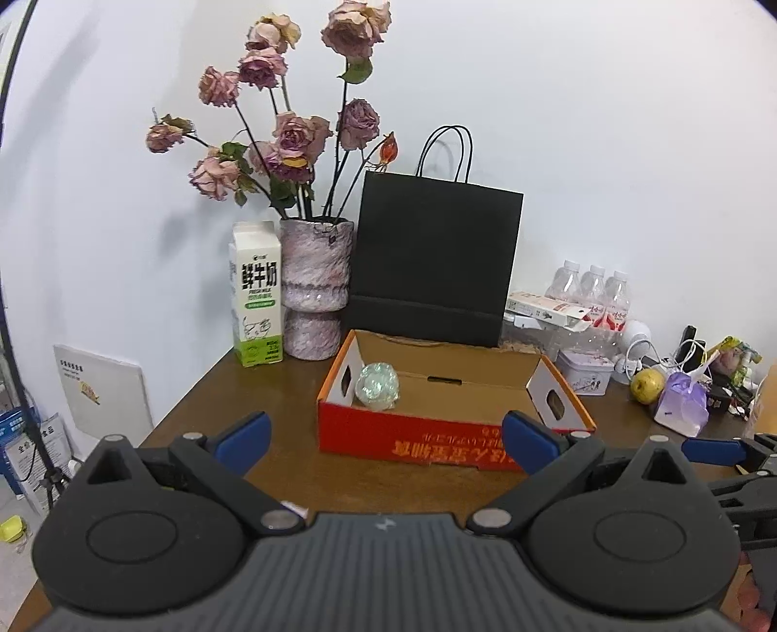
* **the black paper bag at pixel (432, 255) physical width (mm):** 251
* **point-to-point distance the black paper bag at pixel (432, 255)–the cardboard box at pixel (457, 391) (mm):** 222
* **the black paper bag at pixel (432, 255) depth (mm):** 557
